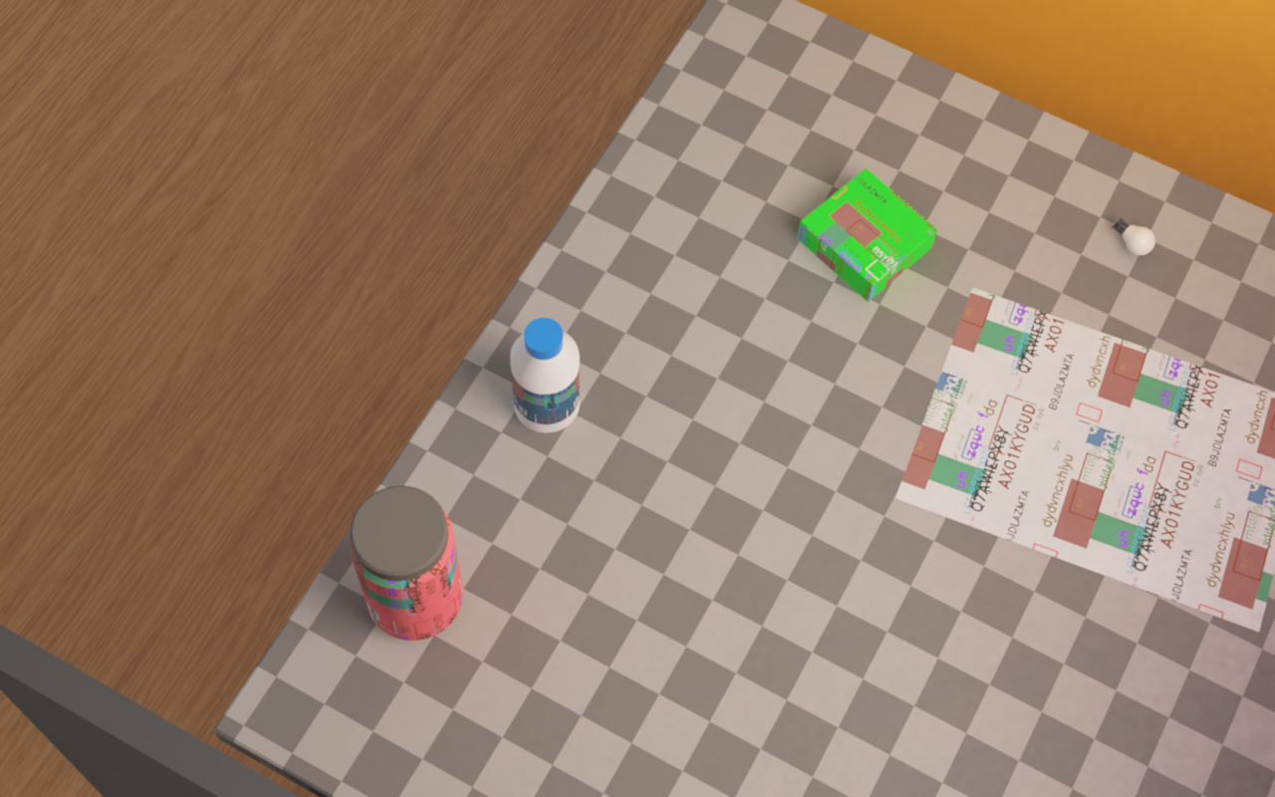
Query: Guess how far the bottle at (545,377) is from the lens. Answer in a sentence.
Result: Its depth is about 1.39 m.
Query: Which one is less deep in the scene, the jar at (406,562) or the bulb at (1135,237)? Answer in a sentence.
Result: It looks like the jar is nearer.
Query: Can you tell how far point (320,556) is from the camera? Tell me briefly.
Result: Roughly 2.36 m.
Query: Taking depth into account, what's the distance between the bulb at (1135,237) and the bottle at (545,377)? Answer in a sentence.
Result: I get 0.53 m.
